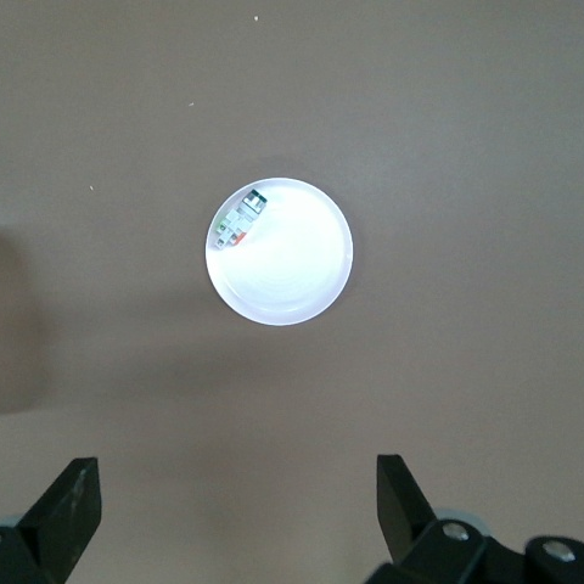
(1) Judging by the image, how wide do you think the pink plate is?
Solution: Around 18.5 cm
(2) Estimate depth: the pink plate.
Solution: Around 60.4 cm
